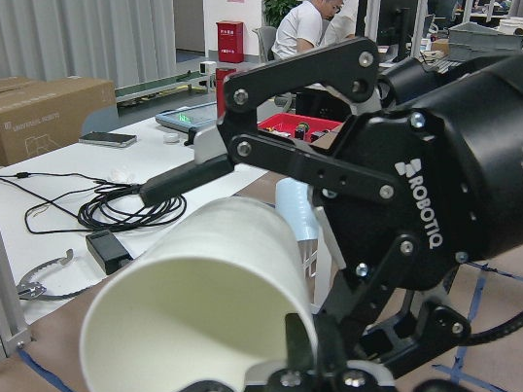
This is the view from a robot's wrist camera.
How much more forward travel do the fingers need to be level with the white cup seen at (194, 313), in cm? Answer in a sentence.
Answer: The along-axis distance from the fingertips to the white cup seen at (194, 313) works out to 3.7cm.
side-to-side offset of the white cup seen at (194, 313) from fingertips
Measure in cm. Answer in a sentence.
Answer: To line the gripper up with the white cup seen at (194, 313), it needs to move 5.1cm to the left.
